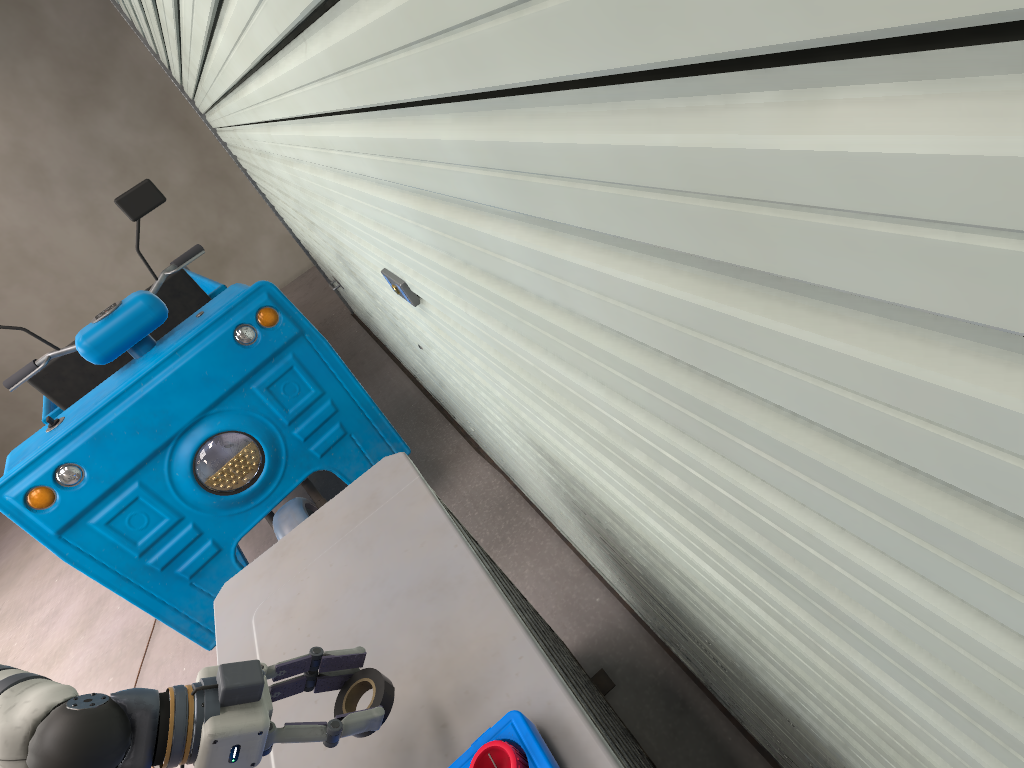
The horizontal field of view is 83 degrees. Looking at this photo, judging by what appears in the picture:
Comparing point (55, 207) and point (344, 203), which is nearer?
point (344, 203)

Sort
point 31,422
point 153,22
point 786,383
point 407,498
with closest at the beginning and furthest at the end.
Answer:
point 786,383, point 407,498, point 153,22, point 31,422

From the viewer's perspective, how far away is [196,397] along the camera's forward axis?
1739 mm

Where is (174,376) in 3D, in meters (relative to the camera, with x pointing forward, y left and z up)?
(1.711, 0.991, 0.022)

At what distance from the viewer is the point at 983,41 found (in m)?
0.129

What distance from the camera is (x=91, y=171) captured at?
443.7 cm

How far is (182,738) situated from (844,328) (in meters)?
0.578

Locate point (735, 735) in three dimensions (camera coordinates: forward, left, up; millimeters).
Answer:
(1230, -472, -742)

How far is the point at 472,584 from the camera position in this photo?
0.775 metres

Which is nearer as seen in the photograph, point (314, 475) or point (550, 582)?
point (550, 582)

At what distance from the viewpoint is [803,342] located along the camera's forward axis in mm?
233

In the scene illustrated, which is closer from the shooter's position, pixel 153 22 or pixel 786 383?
pixel 786 383

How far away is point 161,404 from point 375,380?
150.0 centimetres

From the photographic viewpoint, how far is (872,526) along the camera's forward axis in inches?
11.10

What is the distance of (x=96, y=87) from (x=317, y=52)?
5.078 meters

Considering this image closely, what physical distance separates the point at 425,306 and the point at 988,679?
89.6 cm

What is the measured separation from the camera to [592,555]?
1516mm

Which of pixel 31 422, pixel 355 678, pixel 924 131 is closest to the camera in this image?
pixel 924 131

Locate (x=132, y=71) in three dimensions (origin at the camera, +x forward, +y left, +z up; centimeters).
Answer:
(434.0, 282.8, 232.8)

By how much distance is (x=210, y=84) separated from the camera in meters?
1.639

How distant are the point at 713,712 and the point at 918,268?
138.2 cm

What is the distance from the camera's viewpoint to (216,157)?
4773 millimetres

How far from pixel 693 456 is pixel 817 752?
617mm
